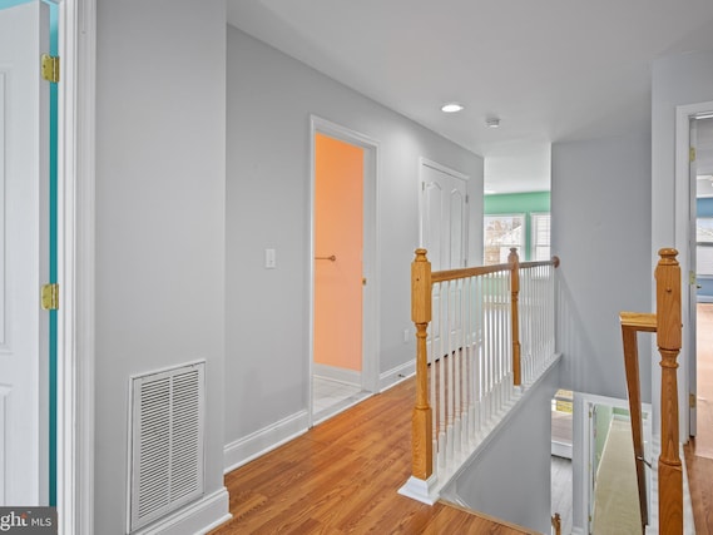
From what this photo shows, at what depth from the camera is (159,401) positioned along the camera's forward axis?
1.74m

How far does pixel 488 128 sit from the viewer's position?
4.38 m

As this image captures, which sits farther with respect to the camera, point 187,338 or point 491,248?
point 491,248

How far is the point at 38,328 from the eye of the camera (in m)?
1.51

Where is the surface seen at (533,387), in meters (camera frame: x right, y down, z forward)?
(1.54, 1.05, 3.66)

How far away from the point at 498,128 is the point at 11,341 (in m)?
4.25

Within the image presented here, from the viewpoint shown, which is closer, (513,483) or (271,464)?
(271,464)

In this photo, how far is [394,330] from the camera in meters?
3.86

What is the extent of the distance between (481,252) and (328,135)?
309 cm

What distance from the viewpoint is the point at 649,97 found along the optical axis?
344 centimetres

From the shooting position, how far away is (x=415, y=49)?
2703mm

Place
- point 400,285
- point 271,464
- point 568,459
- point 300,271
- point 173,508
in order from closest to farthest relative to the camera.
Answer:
point 173,508 < point 271,464 < point 300,271 < point 400,285 < point 568,459

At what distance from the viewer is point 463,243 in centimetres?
508

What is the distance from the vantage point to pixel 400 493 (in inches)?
84.6

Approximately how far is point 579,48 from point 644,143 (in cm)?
247

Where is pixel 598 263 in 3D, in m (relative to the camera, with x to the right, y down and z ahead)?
(2.73, -0.04, 4.71)

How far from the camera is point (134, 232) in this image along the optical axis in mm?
1659

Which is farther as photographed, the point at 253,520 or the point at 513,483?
the point at 513,483

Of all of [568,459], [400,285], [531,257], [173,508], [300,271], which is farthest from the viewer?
[531,257]

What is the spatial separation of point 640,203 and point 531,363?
2239 millimetres

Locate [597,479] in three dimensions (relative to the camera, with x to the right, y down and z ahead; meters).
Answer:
(3.00, 2.63, 5.20)

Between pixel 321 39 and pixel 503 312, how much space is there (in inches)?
88.3

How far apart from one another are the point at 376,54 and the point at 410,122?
137cm
